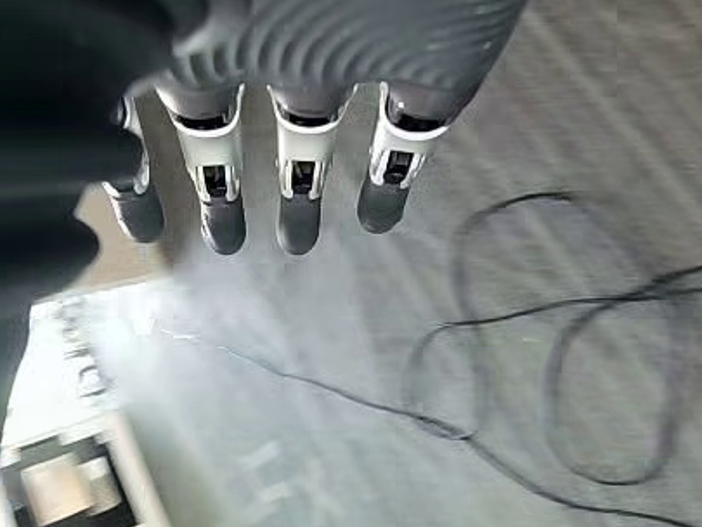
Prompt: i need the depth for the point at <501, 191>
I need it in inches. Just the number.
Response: 33.2

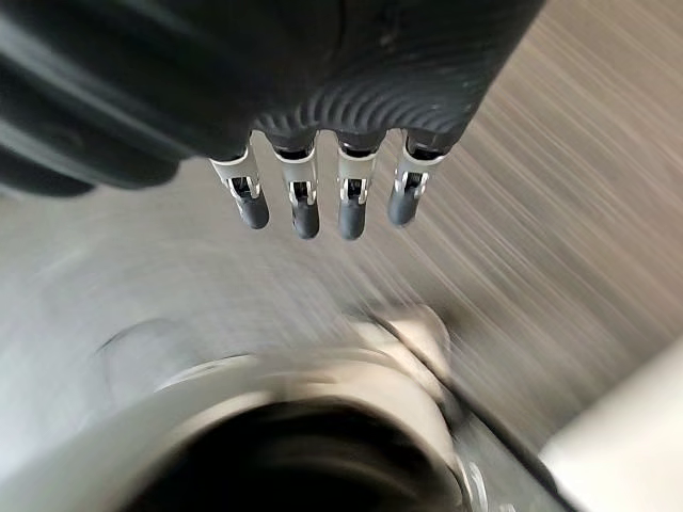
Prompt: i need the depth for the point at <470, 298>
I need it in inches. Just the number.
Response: 23.4

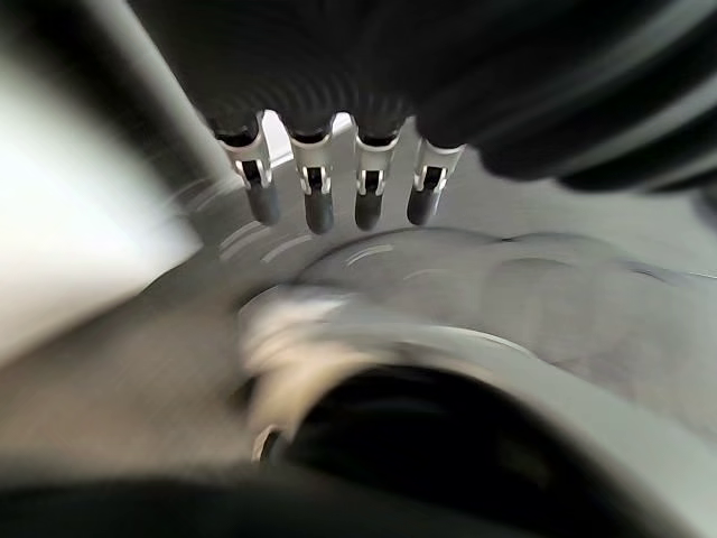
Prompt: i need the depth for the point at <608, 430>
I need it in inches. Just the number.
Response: 7.4

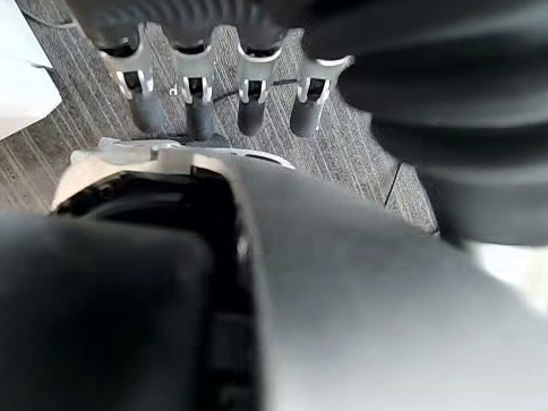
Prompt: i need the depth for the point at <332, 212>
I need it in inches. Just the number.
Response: 3.1

